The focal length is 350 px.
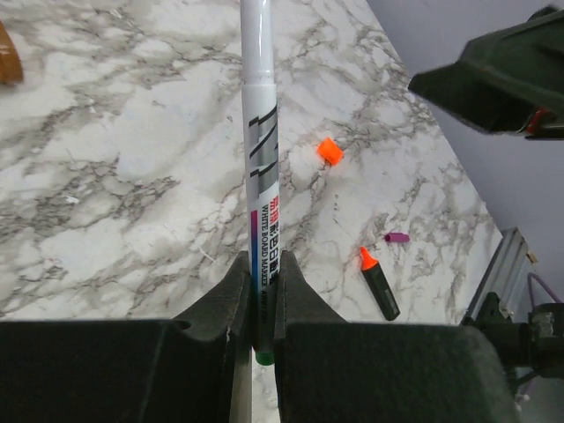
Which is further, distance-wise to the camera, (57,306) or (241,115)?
(241,115)

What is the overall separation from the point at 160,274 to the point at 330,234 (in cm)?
20.9

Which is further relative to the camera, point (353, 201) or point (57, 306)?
point (353, 201)

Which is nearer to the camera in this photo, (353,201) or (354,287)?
(354,287)

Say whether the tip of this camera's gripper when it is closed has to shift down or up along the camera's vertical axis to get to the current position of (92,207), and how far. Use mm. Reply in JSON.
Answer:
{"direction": "up", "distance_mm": 26}

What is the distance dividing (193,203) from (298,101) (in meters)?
0.220

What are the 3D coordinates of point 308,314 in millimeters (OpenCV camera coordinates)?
(6, 23, 82)

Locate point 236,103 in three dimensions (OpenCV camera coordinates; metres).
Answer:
(-0.056, -0.131, 0.401)

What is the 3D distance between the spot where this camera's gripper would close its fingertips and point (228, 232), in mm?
202

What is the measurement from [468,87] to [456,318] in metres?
0.384

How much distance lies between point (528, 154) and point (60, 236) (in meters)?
0.762

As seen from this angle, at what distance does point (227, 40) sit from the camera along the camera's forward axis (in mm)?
423

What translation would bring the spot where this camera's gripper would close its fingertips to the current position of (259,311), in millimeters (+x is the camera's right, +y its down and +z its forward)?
(-2, 12, -36)

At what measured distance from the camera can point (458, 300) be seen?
0.543m

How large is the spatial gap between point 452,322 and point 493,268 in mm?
193

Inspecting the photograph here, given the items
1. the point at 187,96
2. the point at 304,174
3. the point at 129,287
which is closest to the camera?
the point at 129,287

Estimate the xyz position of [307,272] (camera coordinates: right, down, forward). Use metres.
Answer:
(0.026, 0.064, 0.387)

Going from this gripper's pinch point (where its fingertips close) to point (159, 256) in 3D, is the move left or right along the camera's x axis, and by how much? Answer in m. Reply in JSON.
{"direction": "left", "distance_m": 0.102}

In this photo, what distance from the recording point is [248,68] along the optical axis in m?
0.090

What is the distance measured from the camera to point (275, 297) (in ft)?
0.362

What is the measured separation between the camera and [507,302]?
2.064 ft

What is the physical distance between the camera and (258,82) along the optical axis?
90 mm

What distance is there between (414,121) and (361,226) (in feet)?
0.950

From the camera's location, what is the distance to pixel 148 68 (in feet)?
1.141

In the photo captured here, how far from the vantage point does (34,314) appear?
9.38 inches

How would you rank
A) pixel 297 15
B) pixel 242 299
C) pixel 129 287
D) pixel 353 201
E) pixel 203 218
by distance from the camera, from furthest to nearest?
pixel 297 15
pixel 353 201
pixel 203 218
pixel 129 287
pixel 242 299

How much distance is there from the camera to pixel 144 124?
0.327 m
